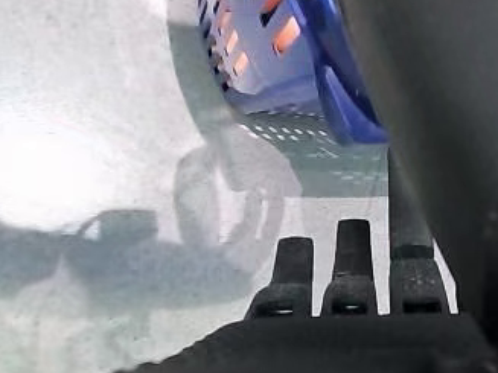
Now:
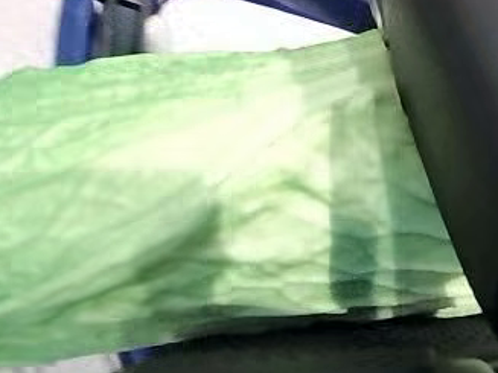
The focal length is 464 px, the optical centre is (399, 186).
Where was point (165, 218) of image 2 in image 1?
out of view
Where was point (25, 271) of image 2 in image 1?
out of view
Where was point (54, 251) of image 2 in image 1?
out of view
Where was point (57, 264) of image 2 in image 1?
out of view
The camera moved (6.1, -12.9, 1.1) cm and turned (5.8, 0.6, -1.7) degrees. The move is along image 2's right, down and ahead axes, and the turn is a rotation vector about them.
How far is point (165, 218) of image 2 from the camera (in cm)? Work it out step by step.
In image 1: out of view, so can't triangulate
Depth by eye ~ 9.4 cm
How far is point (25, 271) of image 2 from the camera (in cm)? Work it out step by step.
In image 1: out of view, so can't triangulate
Depth by eye ~ 9.3 cm
